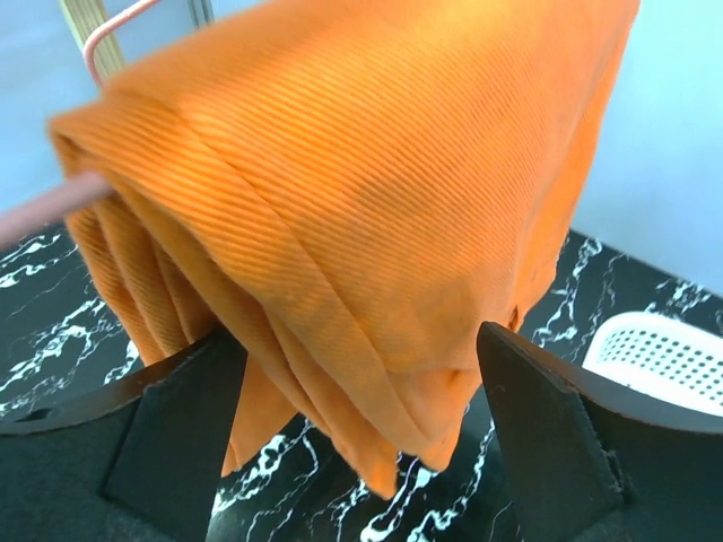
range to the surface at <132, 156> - 78 mm
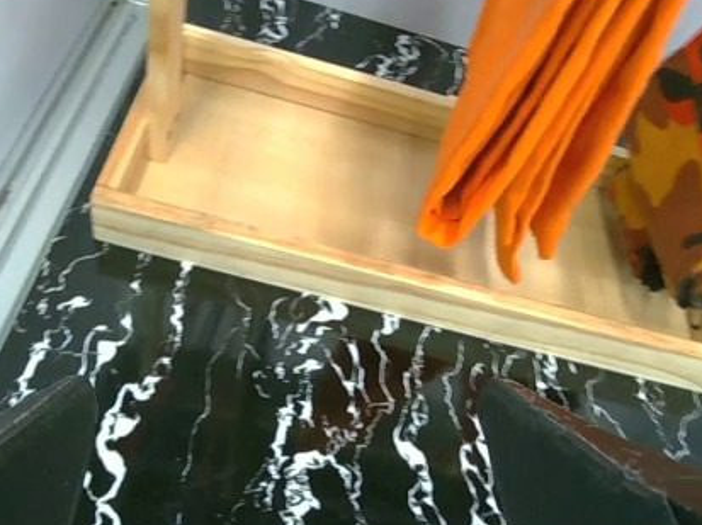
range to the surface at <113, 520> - 419 mm
